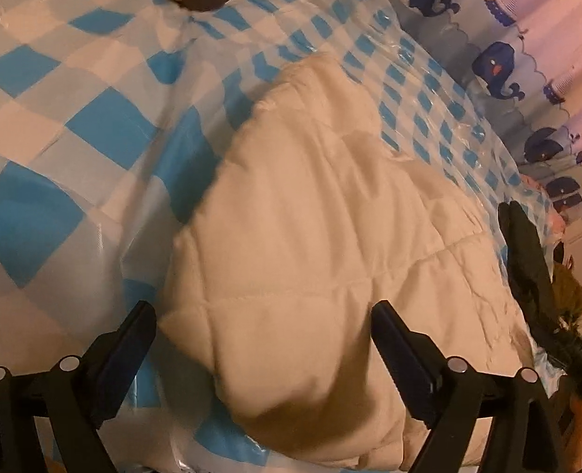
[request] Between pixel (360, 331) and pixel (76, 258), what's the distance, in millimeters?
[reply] 139
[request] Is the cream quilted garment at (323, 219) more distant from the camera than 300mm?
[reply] Nope.
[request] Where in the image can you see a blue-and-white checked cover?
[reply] (42, 74)
